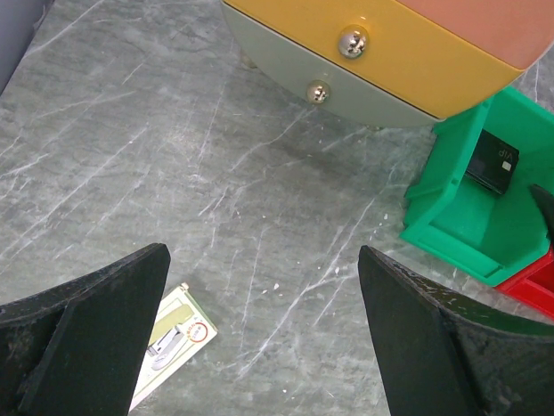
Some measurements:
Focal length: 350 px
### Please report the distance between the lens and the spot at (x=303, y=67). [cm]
~31.1 centimeters

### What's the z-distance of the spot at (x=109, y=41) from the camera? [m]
~0.356 meters

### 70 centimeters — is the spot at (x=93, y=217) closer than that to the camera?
yes

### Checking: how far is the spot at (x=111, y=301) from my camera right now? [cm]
~10.5 centimeters

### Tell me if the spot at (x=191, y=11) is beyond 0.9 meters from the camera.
no

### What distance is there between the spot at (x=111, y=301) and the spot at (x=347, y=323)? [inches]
~11.9 inches

